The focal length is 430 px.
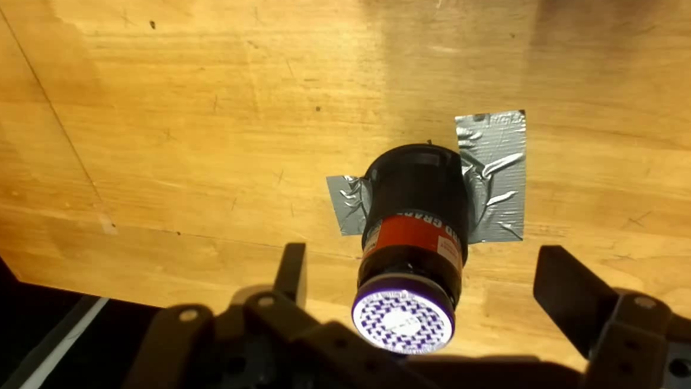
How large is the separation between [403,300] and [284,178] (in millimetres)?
187

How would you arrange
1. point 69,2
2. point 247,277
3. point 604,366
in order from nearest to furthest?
1. point 604,366
2. point 69,2
3. point 247,277

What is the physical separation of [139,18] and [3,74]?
0.588 ft

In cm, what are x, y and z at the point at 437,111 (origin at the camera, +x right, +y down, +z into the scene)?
(6.9, -6.3, 33.0)

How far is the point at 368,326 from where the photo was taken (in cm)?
29.1

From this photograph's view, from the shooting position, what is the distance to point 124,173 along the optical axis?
457 millimetres

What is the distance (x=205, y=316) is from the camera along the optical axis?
107 mm

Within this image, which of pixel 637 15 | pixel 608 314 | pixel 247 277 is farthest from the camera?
pixel 247 277

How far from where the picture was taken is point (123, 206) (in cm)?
49.3

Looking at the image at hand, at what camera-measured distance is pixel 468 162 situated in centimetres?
35.1

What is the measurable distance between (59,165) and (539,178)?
0.485 m

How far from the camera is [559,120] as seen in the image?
31.2cm

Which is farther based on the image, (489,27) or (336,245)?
(336,245)

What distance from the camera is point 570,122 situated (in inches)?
12.24

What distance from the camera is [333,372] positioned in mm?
83

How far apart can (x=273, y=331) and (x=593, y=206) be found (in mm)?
329

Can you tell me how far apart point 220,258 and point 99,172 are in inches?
6.31

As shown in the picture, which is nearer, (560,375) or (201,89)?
(560,375)

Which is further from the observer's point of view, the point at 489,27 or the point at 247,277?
the point at 247,277

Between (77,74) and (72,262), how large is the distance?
0.324 meters

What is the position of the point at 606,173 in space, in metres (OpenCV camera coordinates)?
(0.196, -0.016, 0.330)

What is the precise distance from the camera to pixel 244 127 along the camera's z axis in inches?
15.03

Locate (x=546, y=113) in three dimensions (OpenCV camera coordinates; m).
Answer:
(0.142, -0.057, 0.312)
